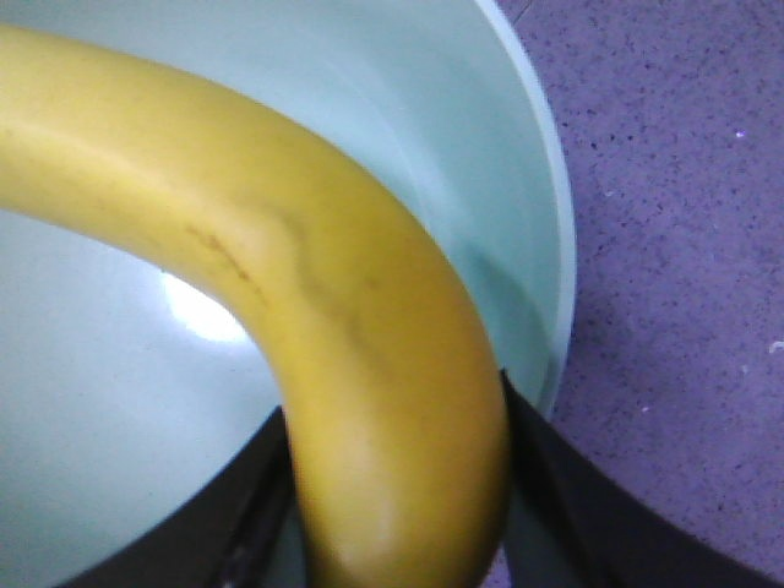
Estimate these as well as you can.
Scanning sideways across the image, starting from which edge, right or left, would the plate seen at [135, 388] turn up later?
right
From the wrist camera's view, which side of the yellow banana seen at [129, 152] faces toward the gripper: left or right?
right
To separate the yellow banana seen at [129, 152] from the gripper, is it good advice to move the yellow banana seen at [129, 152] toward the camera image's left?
yes
